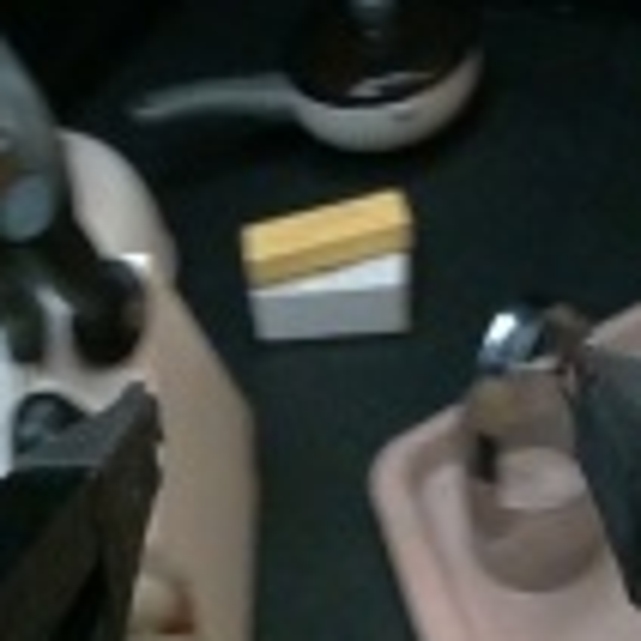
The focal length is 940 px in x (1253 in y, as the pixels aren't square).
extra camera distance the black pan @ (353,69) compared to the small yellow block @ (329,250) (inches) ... 2.5
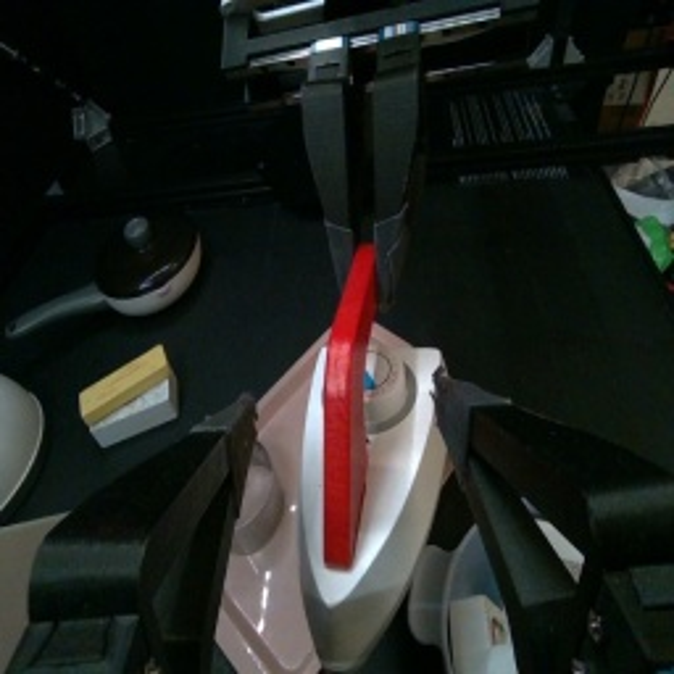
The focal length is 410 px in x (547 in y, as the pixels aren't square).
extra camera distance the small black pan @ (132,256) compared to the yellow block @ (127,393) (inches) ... 2.4
